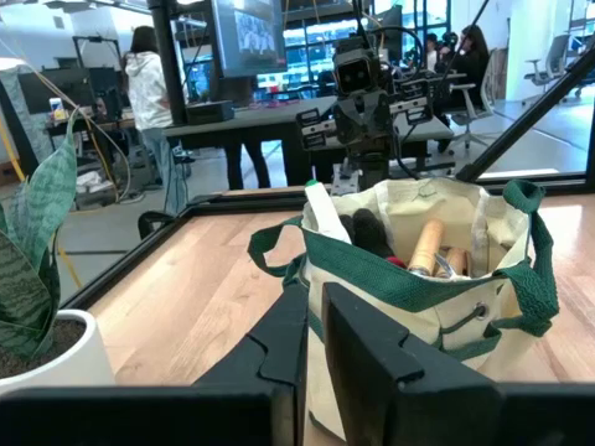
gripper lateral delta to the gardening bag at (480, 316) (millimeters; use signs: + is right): 98
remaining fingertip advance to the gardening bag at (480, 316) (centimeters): 8
